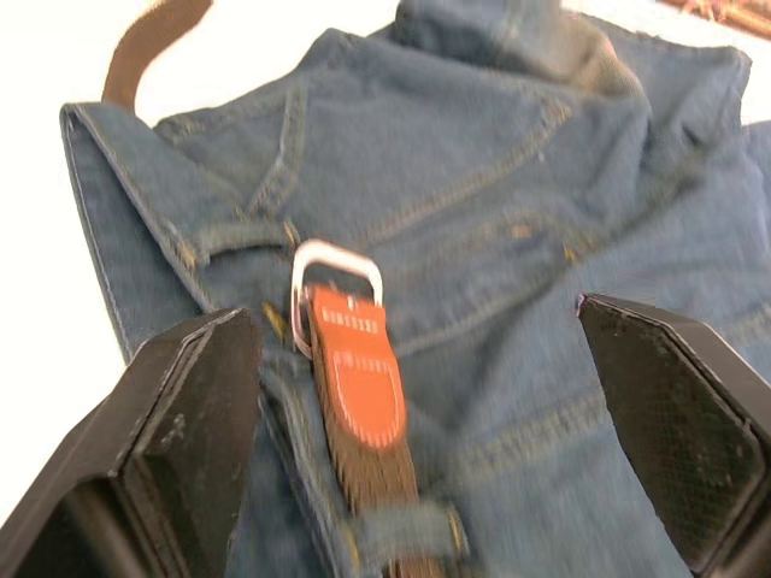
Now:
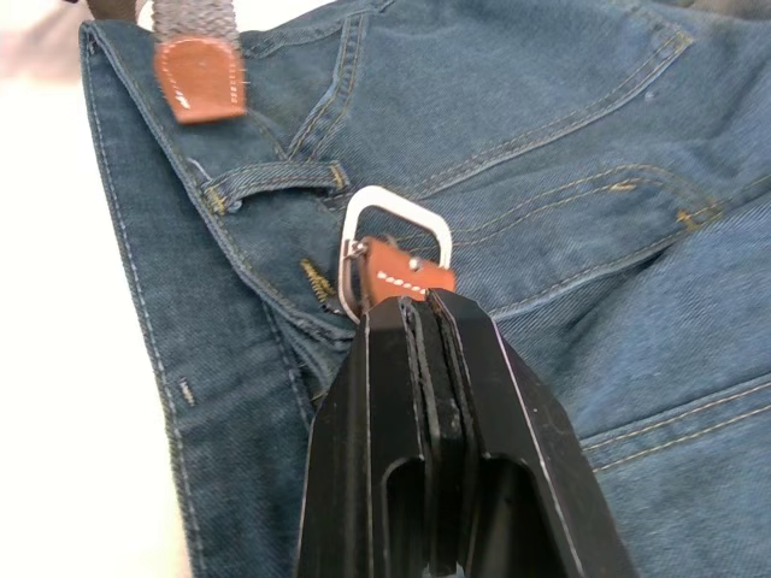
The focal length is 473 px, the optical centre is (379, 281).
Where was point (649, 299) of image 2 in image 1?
[542, 319]
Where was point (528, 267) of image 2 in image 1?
[448, 300]
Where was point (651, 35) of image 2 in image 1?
[539, 108]
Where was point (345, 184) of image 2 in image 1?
[295, 239]
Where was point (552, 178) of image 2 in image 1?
[465, 227]
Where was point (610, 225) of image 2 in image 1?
[512, 262]
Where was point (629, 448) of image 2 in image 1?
[530, 433]
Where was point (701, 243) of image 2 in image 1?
[581, 274]
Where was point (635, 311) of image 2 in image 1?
[531, 329]
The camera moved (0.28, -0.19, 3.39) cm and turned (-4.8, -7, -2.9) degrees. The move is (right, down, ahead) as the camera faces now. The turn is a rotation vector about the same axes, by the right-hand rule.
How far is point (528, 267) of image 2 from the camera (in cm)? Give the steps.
In image 1: (448, 300)
Lens distortion: small
Without the rotation = (448, 300) rotated by (4.8, 7, 2.9) degrees = (508, 265)
Parallax in x = 508 - 528 = -20 px
Pixels from centre = 508 - 379 = 129 px
Depth = (focal length × move right - pixels from centre × move ahead) / parallax = (473 × 0.28 - 129 × 3.39) / (-20) = (132.44 - 437.31) / (-20) = -304.87 / (-20) = 15.2 cm
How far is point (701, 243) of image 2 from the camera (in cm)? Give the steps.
In image 1: (581, 274)
Lens distortion: too large to triangulate
Estimated depth ≈ 15.7 cm
